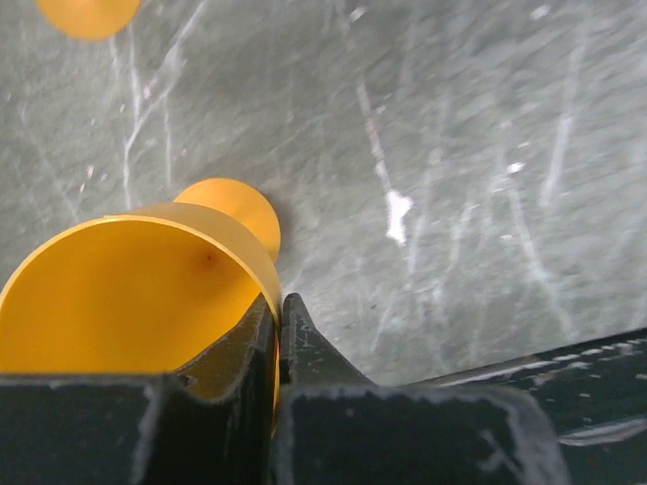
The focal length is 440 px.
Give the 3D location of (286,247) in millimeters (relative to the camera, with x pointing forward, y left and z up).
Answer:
(303, 26, -3)

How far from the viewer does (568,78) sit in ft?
0.927

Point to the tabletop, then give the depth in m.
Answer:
[531, 152], 0.291 m

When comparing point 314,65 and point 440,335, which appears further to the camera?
point 440,335

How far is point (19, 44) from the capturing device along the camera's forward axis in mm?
275

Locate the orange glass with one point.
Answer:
(126, 293)

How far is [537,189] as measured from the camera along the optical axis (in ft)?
0.971

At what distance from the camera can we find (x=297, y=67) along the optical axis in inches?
11.02

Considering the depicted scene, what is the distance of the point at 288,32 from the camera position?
276 millimetres

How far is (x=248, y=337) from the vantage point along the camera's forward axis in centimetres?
9.7

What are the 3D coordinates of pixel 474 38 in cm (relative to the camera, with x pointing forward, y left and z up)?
(27.8, -9.4, 12.8)

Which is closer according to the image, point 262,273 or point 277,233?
point 262,273

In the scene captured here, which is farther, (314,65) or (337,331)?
(337,331)

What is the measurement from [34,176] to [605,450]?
456 mm

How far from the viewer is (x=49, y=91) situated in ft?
0.922

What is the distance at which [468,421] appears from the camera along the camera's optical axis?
3.2 cm

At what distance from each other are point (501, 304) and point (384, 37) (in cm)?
19.6

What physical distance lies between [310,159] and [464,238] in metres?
0.118

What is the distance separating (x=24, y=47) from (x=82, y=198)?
0.340 ft
